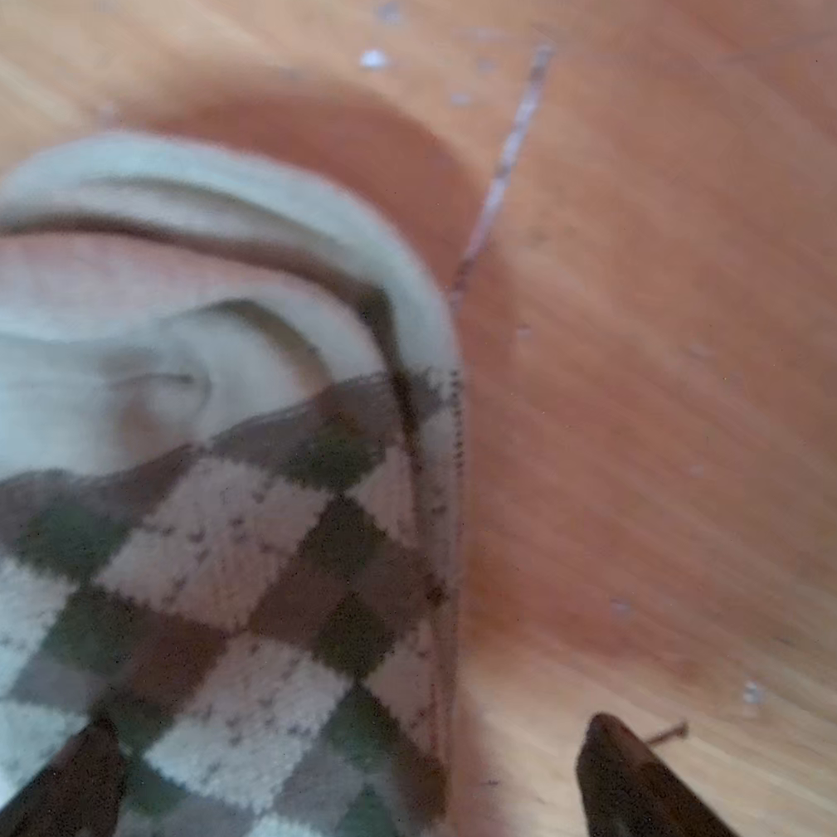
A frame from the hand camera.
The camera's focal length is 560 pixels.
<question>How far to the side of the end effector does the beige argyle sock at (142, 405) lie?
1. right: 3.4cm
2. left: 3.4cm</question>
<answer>2</answer>
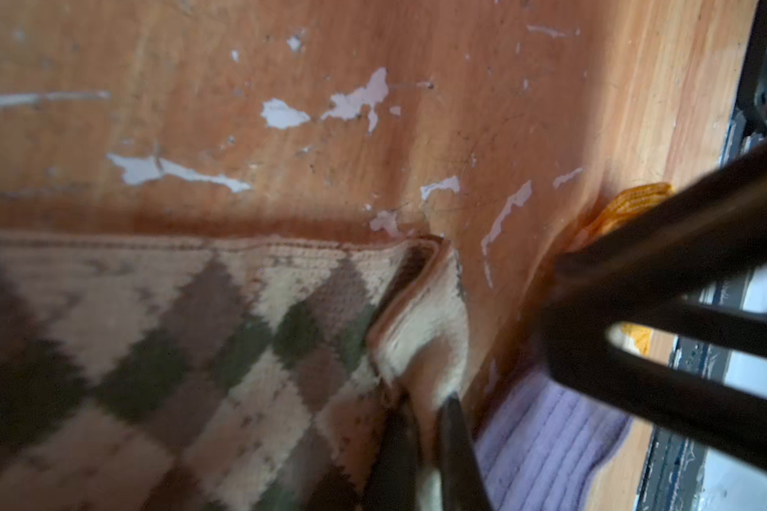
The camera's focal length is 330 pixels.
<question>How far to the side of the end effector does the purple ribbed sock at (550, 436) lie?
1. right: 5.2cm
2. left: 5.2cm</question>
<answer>1</answer>
